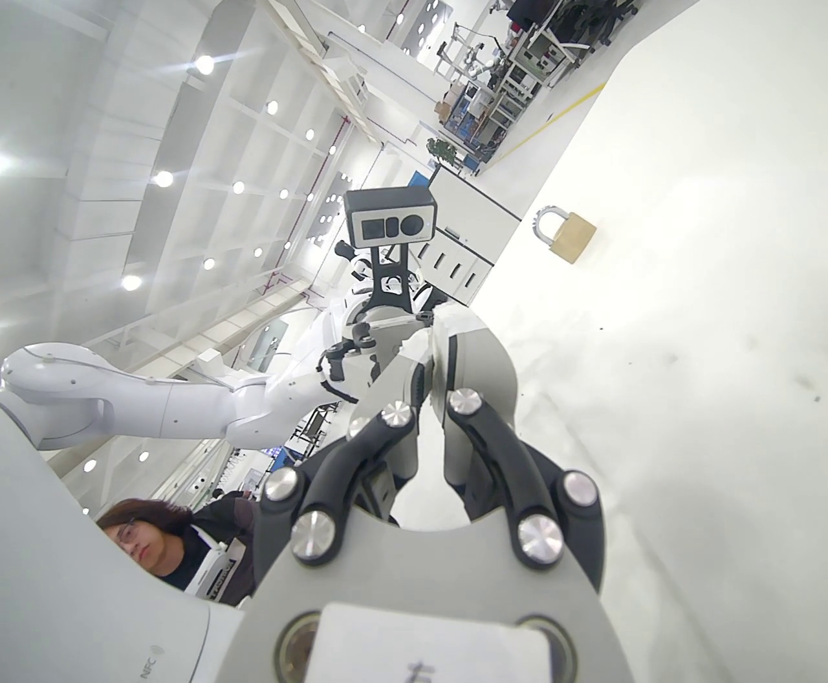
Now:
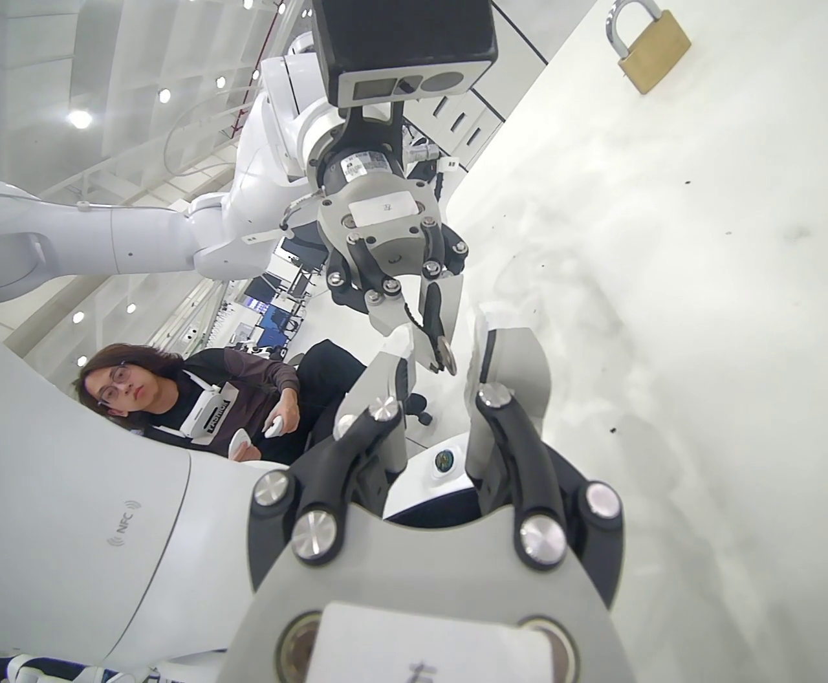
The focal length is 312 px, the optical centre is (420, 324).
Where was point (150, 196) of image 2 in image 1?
[183, 347]
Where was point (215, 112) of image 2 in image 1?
[251, 274]
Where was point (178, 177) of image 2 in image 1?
[211, 329]
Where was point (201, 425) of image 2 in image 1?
[205, 589]
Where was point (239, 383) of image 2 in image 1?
[249, 533]
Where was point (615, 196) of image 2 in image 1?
[563, 338]
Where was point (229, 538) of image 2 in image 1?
out of view
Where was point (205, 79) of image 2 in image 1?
[245, 250]
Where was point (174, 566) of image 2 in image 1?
out of view
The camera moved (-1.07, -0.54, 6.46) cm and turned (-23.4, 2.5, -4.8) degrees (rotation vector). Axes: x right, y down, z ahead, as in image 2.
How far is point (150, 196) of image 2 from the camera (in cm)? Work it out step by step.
Match in image 1: (183, 347)
Lens distortion: too large to triangulate
Estimated depth ≈ 454.3 cm
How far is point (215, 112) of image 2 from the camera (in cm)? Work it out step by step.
Match in image 1: (251, 274)
Lens distortion: too large to triangulate
Estimated depth ≈ 480.4 cm
